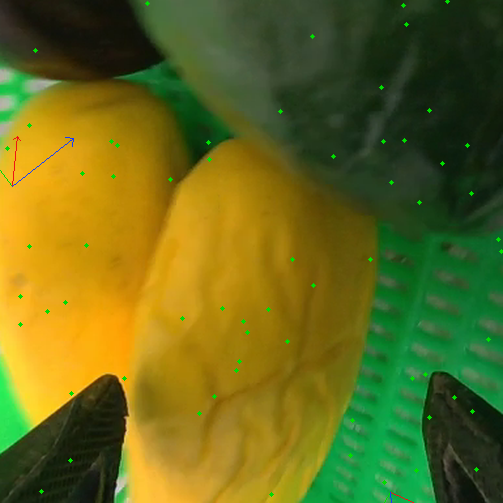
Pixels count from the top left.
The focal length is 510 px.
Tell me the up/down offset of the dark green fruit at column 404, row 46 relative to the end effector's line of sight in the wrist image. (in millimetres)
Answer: up 66 millimetres
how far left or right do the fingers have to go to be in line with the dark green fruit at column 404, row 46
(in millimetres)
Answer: right 12 millimetres
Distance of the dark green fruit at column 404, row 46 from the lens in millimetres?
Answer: roughly 50 millimetres
